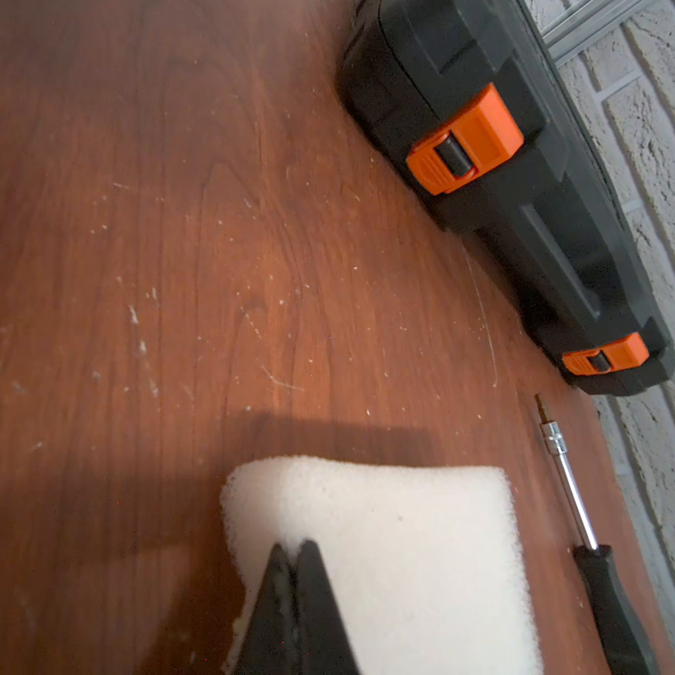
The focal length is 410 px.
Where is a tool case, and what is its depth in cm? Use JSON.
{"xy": [456, 96], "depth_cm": 20.2}
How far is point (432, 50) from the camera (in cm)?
19.0
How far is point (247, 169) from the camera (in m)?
0.157
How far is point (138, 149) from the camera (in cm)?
12.6
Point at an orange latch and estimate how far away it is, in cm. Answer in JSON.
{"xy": [476, 141], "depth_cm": 21.5}
